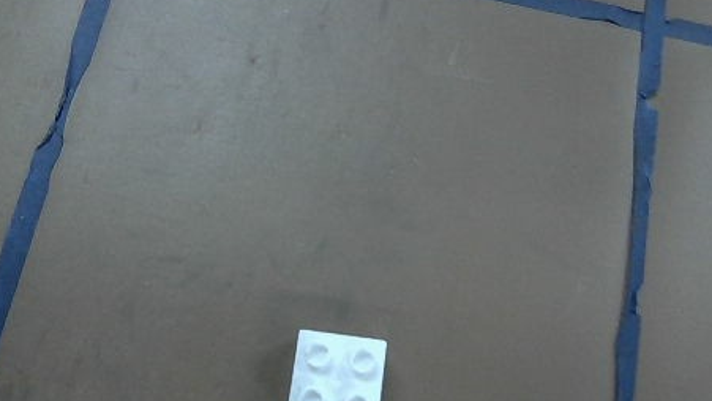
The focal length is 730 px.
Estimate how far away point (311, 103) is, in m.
0.305
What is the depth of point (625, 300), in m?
0.291
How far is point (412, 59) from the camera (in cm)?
31.3
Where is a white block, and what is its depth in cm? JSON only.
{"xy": [338, 367], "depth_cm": 25.7}
